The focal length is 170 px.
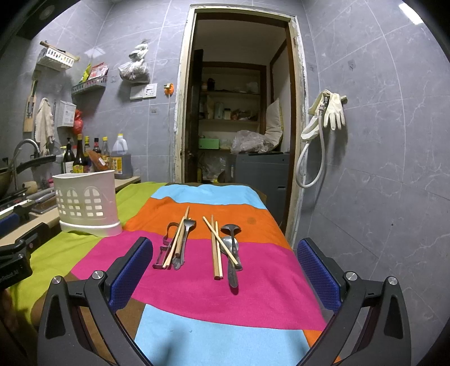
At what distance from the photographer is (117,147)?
2.666 ft

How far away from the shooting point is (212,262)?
0.803ft

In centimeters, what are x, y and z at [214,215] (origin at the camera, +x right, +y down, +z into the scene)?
(-2.2, 6.8, 43.8)

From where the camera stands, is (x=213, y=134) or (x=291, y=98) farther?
(x=213, y=134)

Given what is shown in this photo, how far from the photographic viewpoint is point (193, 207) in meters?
0.48

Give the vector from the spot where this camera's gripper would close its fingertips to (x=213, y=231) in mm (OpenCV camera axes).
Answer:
(-20, 48, 197)

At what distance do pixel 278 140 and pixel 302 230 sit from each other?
93.2 cm

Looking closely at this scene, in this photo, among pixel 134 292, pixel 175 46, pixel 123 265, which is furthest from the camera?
pixel 175 46

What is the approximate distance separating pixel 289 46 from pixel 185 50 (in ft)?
2.39

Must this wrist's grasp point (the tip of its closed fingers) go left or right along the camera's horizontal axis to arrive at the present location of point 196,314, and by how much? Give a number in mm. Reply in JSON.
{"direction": "left", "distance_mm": 29}

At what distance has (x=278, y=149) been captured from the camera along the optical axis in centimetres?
171.6

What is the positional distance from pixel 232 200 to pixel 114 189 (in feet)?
1.10

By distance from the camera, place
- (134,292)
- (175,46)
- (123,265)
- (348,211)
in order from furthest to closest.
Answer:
1. (175,46)
2. (348,211)
3. (134,292)
4. (123,265)

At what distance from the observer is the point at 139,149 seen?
2.937 feet

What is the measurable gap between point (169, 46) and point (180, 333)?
122.8cm

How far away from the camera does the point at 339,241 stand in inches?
27.25

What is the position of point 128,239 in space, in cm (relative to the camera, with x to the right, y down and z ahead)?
(-18.2, 9.8, 28.6)

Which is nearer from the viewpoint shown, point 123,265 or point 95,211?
point 123,265

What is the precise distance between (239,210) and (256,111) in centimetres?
198.8

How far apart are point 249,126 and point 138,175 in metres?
1.66

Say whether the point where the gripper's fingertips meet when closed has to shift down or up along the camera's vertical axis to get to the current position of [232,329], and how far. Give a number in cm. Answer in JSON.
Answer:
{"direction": "down", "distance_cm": 10.3}

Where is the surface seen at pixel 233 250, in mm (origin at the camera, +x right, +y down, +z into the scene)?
(16, 103, 270)

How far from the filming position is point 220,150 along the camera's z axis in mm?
2147

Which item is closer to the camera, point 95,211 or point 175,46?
point 95,211

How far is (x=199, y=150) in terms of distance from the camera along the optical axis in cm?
211.7

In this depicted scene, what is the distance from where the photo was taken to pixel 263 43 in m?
1.54

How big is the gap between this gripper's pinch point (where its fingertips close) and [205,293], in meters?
0.11
